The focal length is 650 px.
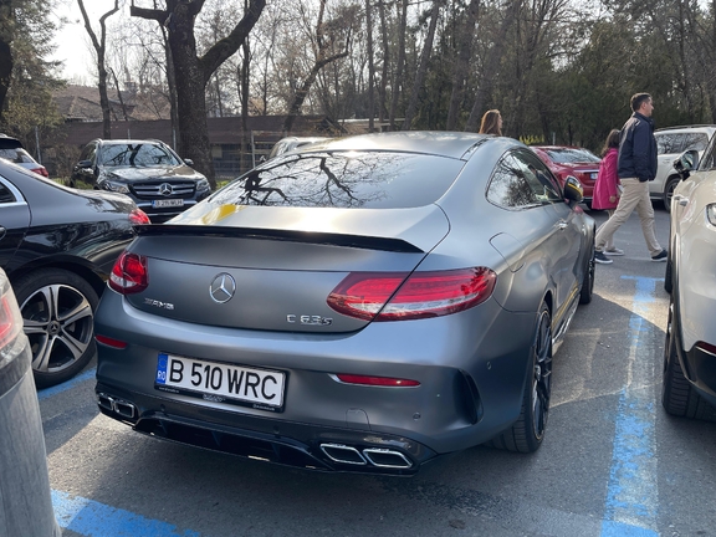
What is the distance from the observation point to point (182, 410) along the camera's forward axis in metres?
2.52

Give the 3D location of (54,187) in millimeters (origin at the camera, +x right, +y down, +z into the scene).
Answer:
(-1957, -525, 4241)

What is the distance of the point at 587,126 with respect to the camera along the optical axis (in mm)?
29807

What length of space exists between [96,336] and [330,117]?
36.5 m

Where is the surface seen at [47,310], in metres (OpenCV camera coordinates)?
(-1.89, 0.25, 4.02)

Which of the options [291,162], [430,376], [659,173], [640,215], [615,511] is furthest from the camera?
[659,173]

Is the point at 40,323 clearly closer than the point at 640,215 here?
Yes

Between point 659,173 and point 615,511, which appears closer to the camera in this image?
point 615,511

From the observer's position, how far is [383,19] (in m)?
28.0

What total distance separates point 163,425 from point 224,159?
119 feet

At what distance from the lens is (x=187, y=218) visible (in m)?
2.93

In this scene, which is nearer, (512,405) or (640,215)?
(512,405)

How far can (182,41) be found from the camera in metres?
14.9

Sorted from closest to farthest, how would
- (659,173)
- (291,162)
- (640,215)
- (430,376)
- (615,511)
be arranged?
1. (430,376)
2. (615,511)
3. (291,162)
4. (640,215)
5. (659,173)

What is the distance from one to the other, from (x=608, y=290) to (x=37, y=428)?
19.4 ft

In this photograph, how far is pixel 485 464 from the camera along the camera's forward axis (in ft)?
10.1

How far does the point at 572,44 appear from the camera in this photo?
29.9m

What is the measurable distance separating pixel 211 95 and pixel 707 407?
53.0 m

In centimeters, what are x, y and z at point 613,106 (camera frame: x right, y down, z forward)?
(1148, -729, 2915)

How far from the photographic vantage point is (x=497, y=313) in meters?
2.54

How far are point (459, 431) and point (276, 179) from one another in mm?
1592

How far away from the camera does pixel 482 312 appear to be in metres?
2.44

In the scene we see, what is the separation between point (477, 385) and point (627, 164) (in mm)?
6261
